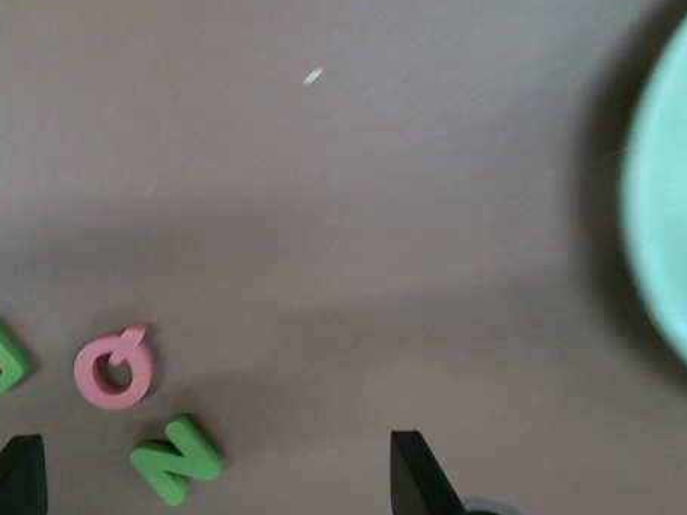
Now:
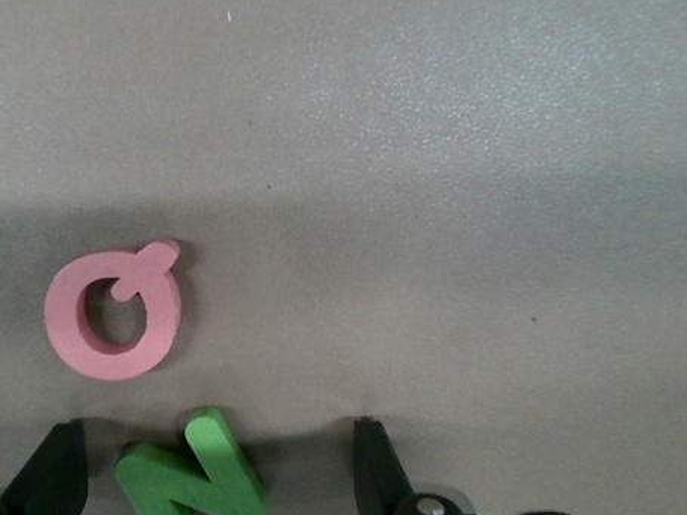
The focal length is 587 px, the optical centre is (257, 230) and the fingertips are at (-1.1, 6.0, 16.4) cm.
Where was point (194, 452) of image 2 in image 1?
[172, 442]
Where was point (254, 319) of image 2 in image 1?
[196, 361]
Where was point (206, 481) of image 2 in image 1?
[182, 457]
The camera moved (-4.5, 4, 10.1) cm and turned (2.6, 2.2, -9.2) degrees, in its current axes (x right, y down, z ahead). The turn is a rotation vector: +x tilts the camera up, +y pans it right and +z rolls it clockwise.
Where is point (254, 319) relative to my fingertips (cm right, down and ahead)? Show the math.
Match in image 1: (196, 361)
Lens distortion: small
With the camera's turn undone = (196, 361) rotated by (-2.6, -2.2, 9.2) degrees = (150, 376)
Disparity in x = 150 - 254 = -104 px
Pixels from centre = 150 - 257 = -107 px
Depth = (focal length * move right - pixels from centre * move ahead) / disparity = (587 * (-4.5) - (-107) * 10.1) / (-104) = (-2641.5 - (-1080.7)) / (-104) = -1560.8 / (-104) = 15.0 cm
Right of the camera = (x - centre x) * depth / focal length = (254 - 257) * 15.0 / 587 = -0.1 cm
Down from the camera = (y - centre y) * depth / focal length = (319 - 230) * 15.0 / 587 = 2.3 cm
From the fingertips = (right, down, depth) - fingertips = (-0.1, 2.3, 15.0) - (-1.1, 6.0, 16.4) = (1.0, -3.7, -1.4) cm
Would closing now pinch that exact spot? no
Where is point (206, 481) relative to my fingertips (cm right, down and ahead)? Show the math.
Match in image 1: (182, 457)
Lens distortion: small
With the camera's turn undone = (182, 457) rotated by (-2.6, -2.2, 9.2) degrees = (119, 473)
Disparity in x = 119 - 206 = -87 px
Pixels from centre = 119 - 257 = -138 px
Depth = (focal length * move right - pixels from centre * move ahead) / disparity = (587 * (-4.5) - (-138) * 10.1) / (-87) = (-2641.5 - (-1393.8)) / (-87) = -1247.7 / (-87) = 14.3 cm
Right of the camera = (x - centre x) * depth / focal length = (206 - 257) * 14.3 / 587 = -1.2 cm
Down from the camera = (y - centre y) * depth / focal length = (481 - 230) * 14.3 / 587 = 6.1 cm
From the fingertips = (right, down, depth) - fingertips = (-1.2, 6.1, 14.3) - (-1.1, 6.0, 16.4) = (-0.1, 0.1, -2.1) cm
Would closing now pinch that exact spot? yes
